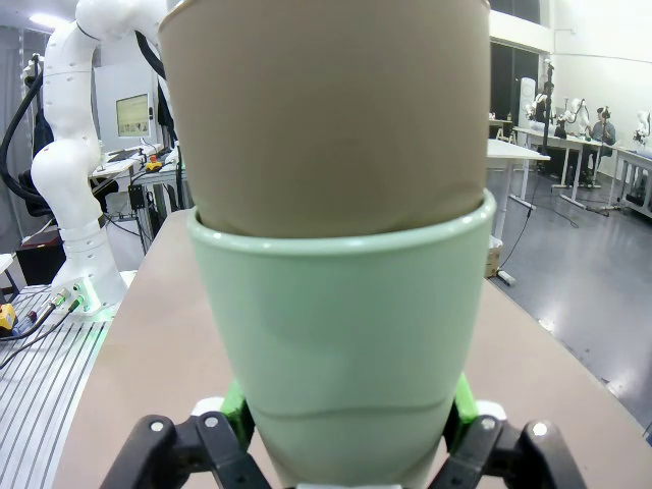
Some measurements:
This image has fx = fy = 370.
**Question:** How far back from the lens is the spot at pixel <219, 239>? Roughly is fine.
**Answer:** 3 in

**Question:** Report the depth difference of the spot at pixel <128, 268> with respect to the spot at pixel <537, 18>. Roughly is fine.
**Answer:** -106 in

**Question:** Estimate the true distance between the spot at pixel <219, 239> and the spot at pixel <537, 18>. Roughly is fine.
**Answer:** 304 in

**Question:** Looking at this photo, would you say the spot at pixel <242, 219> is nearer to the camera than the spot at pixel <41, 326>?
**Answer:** Yes

